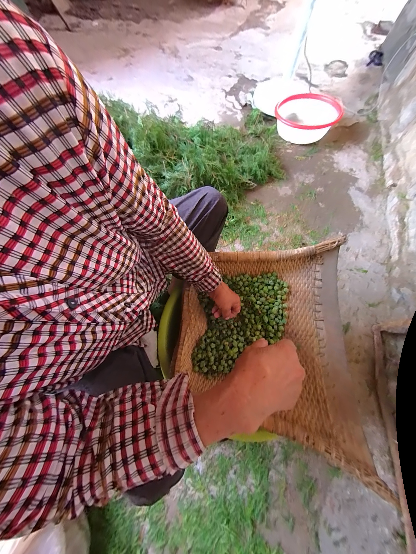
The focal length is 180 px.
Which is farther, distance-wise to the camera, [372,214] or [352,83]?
[352,83]

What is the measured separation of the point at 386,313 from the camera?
675 millimetres

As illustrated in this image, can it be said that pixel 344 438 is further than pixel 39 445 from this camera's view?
Yes

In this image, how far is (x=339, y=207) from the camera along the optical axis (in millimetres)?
896

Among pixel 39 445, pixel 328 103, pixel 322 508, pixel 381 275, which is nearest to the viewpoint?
pixel 39 445

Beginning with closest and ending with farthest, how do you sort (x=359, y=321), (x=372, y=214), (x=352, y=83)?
(x=359, y=321), (x=372, y=214), (x=352, y=83)

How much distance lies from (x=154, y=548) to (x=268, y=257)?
824 millimetres

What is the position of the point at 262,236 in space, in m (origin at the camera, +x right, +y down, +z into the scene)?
(0.255, -0.190, 0.822)

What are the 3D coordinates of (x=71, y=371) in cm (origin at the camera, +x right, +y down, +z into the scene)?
(-16.8, 11.6, 21.6)

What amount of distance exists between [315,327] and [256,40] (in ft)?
7.631

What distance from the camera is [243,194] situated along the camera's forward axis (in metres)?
0.897

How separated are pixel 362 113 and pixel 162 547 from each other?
2.219 metres

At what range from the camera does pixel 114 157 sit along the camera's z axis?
188 mm

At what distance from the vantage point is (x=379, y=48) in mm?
1450

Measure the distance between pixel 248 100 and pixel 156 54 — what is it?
0.914 m

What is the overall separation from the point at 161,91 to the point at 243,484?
2059 mm

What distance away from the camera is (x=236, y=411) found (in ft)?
0.564

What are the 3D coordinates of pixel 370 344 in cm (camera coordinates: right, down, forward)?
(56.9, 23.8, 61.3)

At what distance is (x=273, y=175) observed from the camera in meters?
0.931

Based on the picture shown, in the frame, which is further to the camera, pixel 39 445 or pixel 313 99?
pixel 313 99

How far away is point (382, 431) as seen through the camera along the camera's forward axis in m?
0.535

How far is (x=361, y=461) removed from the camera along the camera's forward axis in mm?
332

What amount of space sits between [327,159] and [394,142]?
0.366m
